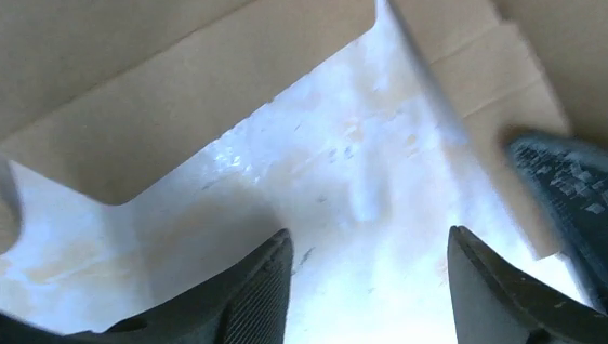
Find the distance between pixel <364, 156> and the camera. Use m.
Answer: I'd say 0.171m.
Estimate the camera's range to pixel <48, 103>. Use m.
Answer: About 0.121m.
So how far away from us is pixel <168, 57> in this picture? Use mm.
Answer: I'd estimate 133mm.
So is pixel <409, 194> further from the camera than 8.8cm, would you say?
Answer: Yes.
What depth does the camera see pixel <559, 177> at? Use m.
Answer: 0.150m, roughly.
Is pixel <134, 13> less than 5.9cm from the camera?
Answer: No.
